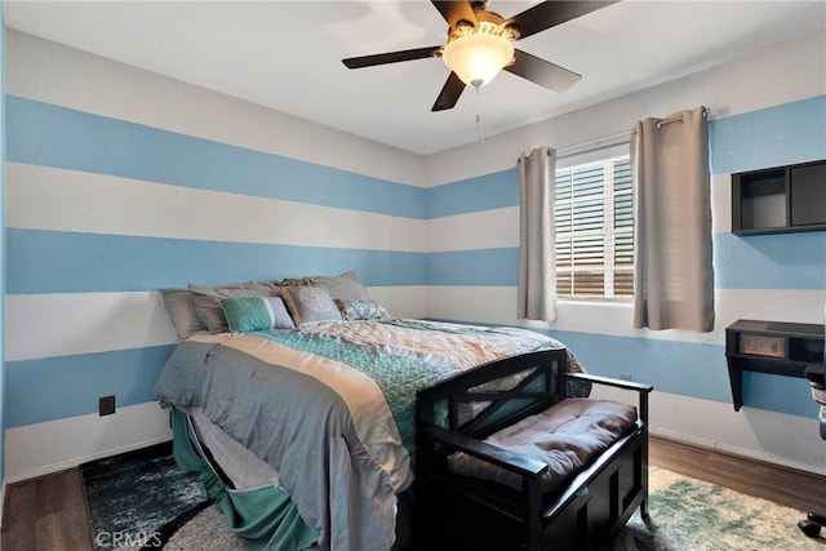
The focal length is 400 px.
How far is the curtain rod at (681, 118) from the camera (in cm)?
273.0
